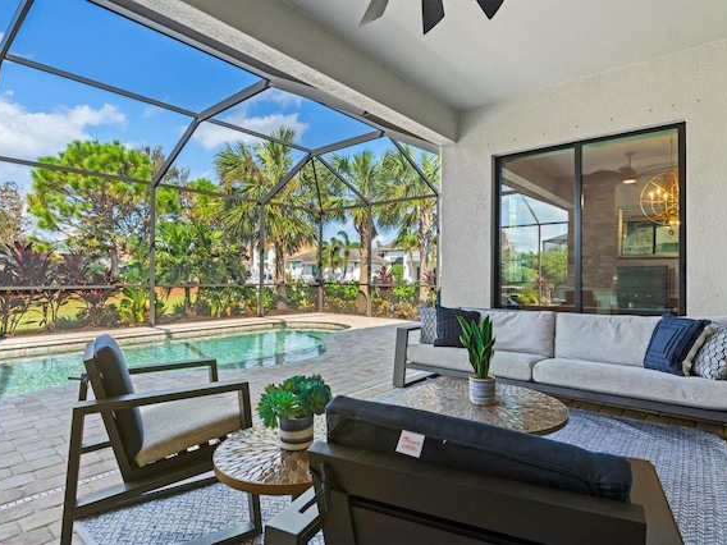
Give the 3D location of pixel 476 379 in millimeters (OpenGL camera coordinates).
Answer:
(640, -602, -2417)

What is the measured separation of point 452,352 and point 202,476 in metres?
2.47

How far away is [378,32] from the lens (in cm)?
381

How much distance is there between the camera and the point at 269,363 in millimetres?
5755

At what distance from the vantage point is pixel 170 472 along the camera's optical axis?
1.87m

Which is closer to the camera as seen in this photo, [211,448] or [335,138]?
[211,448]

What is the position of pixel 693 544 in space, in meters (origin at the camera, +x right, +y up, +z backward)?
(1.43, -1.18, -1.83)

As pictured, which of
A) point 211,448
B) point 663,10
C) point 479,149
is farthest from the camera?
point 479,149

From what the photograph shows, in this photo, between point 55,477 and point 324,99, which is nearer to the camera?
point 55,477

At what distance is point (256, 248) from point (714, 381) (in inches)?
376

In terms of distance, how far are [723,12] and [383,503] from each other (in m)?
4.56

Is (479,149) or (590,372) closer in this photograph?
(590,372)

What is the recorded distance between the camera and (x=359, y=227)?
39.0ft

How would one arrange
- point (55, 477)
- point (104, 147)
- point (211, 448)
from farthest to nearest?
point (104, 147), point (55, 477), point (211, 448)

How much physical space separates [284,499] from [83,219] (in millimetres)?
8350

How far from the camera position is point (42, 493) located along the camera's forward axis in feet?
7.59

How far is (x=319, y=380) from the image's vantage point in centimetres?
170

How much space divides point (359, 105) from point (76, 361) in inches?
207

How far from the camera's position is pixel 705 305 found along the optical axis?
385 cm

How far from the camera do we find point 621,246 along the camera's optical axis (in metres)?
4.51

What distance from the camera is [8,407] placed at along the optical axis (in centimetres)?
377

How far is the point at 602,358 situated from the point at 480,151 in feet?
9.33

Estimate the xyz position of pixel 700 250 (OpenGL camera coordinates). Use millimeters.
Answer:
(3093, 205, -3877)
